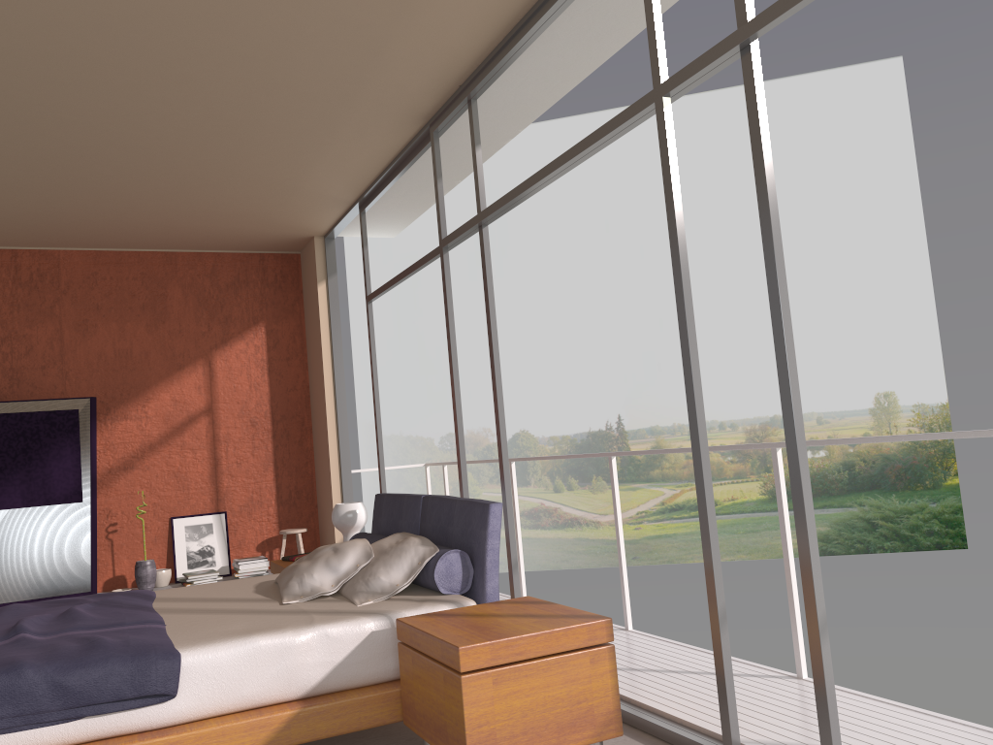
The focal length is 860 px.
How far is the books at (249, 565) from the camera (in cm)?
722.5
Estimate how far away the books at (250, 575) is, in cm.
722.3
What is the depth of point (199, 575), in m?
7.07
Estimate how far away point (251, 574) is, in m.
7.19
